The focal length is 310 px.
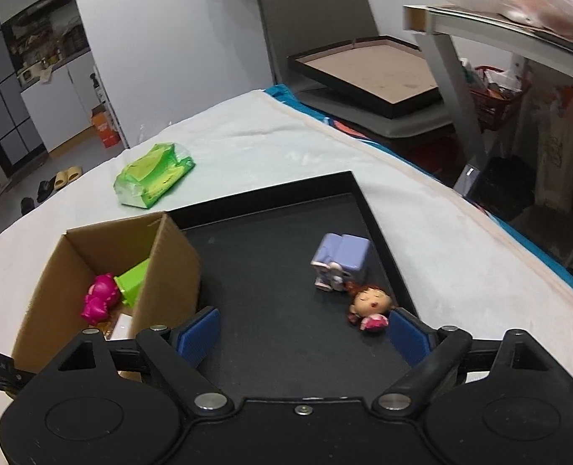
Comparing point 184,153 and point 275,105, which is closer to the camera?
point 184,153

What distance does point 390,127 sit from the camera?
53.6 centimetres

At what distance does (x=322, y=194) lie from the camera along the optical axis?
38.5 centimetres

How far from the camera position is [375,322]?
244 millimetres

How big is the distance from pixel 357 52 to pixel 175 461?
0.94 meters

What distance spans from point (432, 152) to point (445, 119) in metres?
0.12

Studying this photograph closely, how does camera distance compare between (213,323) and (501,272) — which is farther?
(501,272)

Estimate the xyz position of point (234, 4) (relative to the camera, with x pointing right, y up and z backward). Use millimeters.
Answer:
(-284, 1169, -1274)

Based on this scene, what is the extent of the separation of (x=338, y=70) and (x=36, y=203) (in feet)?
6.55

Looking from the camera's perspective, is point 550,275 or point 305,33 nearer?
point 550,275

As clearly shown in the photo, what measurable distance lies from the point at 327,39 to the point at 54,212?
2.780 feet

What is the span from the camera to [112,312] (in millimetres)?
300

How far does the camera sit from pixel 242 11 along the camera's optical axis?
131.8cm

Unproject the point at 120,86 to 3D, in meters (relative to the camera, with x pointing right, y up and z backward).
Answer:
(-0.817, 0.711, -1.246)

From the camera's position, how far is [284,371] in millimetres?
248

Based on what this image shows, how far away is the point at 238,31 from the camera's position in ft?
4.54

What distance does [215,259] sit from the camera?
35.1cm
